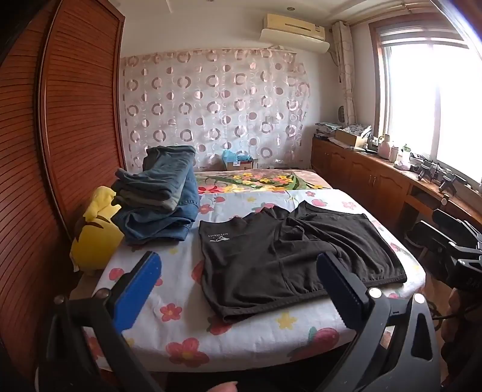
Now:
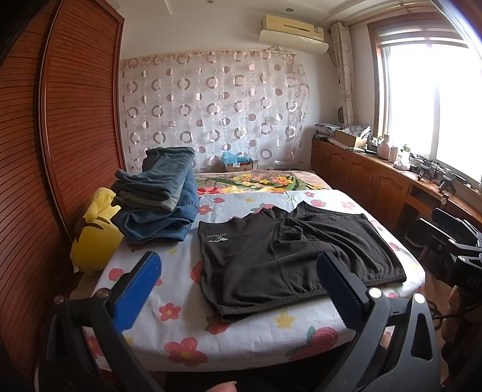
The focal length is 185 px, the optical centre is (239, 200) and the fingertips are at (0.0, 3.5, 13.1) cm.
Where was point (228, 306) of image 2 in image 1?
[229, 306]
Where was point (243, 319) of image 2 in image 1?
[245, 320]
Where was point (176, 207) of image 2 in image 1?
[177, 207]
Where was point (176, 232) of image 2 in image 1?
[177, 231]
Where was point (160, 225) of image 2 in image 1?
[160, 224]
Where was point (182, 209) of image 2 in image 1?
[183, 208]
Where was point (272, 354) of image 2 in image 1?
[274, 355]
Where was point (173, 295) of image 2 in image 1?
[174, 296]
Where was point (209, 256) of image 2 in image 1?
[210, 256]
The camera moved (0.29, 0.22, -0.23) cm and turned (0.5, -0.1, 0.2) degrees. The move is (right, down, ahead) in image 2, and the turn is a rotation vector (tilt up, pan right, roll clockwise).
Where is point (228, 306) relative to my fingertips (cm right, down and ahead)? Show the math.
In image 1: (229, 306)
Lens distortion: too large to triangulate
Depth ≈ 23.7 cm
Right of the camera ≈ -1.6 cm
Down from the camera ≈ 15.4 cm
Offset = (right, down, depth) − fingertips = (-1.6, 15.4, 23.7) − (0.0, 3.5, 13.1) = (-1.6, 11.9, 10.6) cm
Between the fingers? no
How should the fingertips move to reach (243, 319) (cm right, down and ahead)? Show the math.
In image 1: (245, 320)
Lens distortion: too large to triangulate
Depth ≈ 22.3 cm
Right of the camera ≈ 0.6 cm
Down from the camera ≈ 16.9 cm
Offset = (right, down, depth) − fingertips = (0.6, 16.9, 22.3) − (0.0, 3.5, 13.1) = (0.6, 13.4, 9.2) cm
Between the fingers? no
